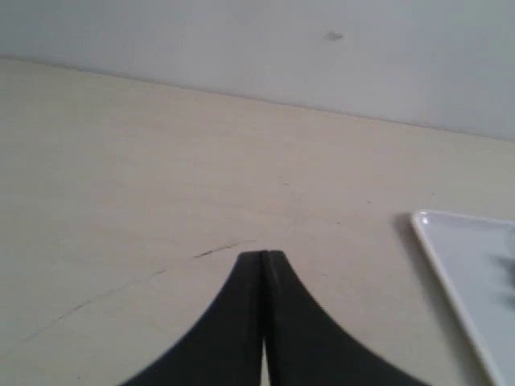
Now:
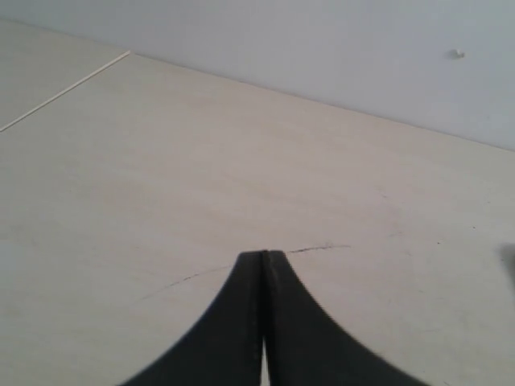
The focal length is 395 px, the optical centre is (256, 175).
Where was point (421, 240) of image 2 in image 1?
[321, 221]
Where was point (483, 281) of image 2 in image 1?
[379, 252]
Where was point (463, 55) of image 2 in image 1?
[342, 36]
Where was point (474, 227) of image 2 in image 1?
[368, 200]
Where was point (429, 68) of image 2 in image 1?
[314, 52]
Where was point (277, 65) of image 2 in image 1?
[165, 60]
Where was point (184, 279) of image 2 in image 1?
[75, 312]
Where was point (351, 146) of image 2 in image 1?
[249, 137]
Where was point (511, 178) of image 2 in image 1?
[397, 149]
